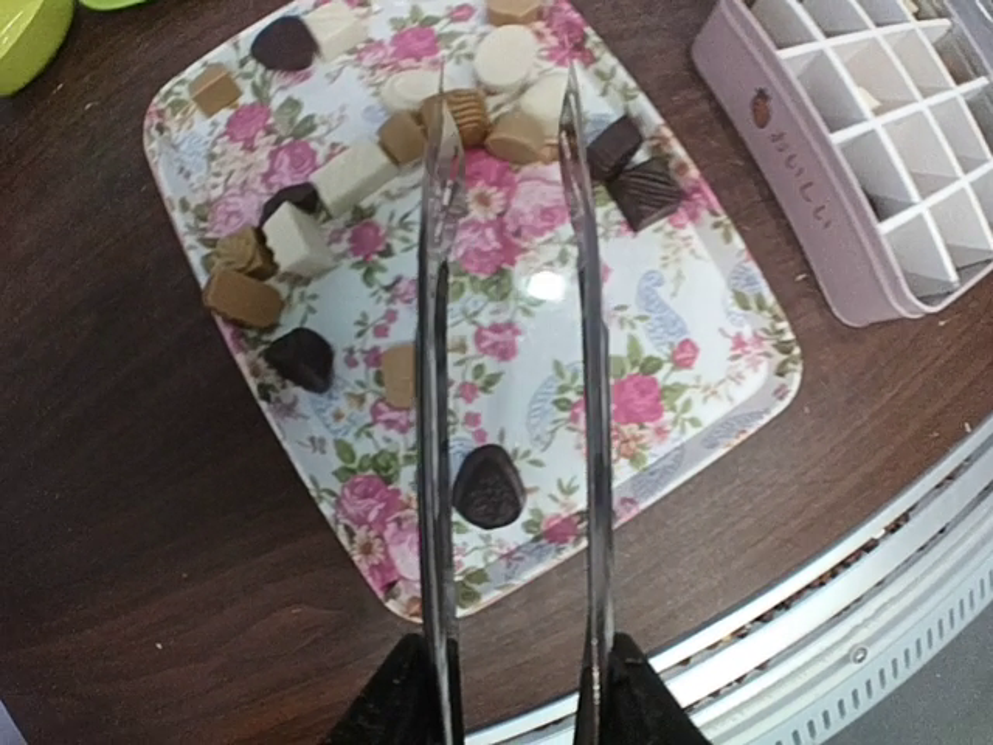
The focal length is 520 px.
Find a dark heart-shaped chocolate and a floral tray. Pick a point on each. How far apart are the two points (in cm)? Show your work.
Dark heart-shaped chocolate: at (487, 495), depth ≈ 20.1 cm
Floral tray: at (705, 356), depth ≈ 22.3 cm
Gap across the image ≈ 11.1 cm
Depth gap = 22.3 - 20.1 = 2.2 cm
Distance = √(gap across the image² + depth gap²) = √(11.1² + 2.2²) = 11.3 cm
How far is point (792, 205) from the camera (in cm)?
22.3
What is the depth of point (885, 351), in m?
0.235
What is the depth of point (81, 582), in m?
0.213
